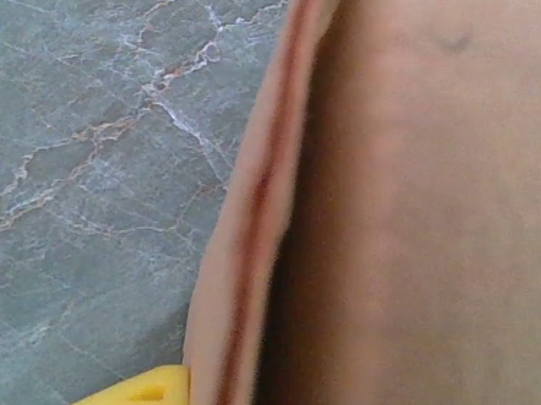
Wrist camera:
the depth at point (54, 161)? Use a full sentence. From the look of it, point (54, 161) is 0.123 m from the camera.
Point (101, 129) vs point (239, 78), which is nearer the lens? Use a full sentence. Comparing point (101, 129) with point (239, 78), the nearer to the camera is point (101, 129).
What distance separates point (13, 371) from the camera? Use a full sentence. Looking through the camera, point (13, 371) is about 0.103 m away.
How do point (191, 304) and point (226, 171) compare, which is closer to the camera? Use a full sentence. Comparing how far point (191, 304) and point (226, 171) are from the camera, the nearer is point (191, 304).
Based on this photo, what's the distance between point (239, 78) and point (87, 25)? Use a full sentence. Point (239, 78) and point (87, 25) are 0.043 m apart.
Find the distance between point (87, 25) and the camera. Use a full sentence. The distance between the lens and point (87, 25) is 0.143 m.
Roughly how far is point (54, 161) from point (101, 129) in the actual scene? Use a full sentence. The direct distance between point (54, 161) and point (101, 129) works out to 0.014 m.
